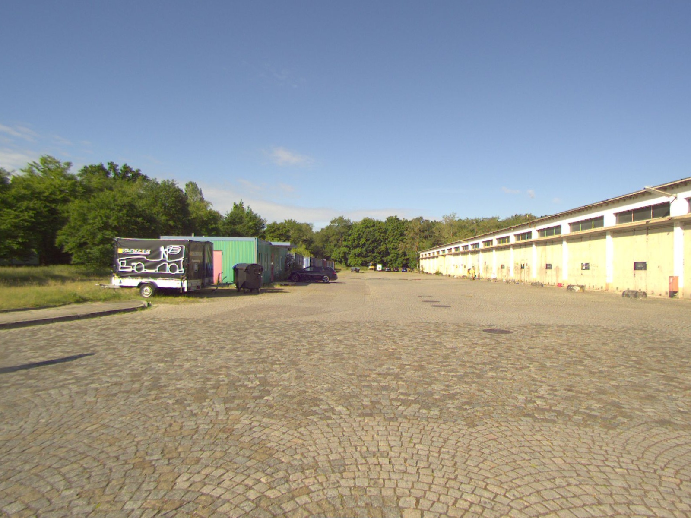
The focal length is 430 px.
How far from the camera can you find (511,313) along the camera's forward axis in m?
12.6

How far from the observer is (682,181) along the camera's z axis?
68.7 feet

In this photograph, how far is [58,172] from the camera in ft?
223

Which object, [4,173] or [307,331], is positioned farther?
[4,173]

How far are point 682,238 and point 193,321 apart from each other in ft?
75.7

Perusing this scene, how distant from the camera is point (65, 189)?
66593mm

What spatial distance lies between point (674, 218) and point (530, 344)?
19104mm

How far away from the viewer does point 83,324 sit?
9.63m

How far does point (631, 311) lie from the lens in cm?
1394

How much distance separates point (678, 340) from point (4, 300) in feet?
54.0

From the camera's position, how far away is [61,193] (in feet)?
220

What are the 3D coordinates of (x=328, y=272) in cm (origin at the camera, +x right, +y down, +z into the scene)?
(-151, 113, 3737)

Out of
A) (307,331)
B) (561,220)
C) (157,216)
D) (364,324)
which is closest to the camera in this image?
(307,331)

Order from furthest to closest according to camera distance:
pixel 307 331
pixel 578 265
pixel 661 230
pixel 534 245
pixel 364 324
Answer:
pixel 534 245, pixel 578 265, pixel 661 230, pixel 364 324, pixel 307 331

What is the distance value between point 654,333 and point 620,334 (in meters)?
0.84

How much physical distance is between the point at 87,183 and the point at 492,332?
8173cm

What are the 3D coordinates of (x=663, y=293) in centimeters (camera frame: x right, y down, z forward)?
(1567, 165, 2075)

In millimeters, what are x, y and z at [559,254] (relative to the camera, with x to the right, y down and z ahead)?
(17151, -310, 33856)

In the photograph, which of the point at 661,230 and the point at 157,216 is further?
the point at 157,216

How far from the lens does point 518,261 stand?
42.9 m

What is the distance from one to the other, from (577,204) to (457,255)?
3952 centimetres

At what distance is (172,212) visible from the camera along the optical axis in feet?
209

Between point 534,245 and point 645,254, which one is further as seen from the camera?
point 534,245
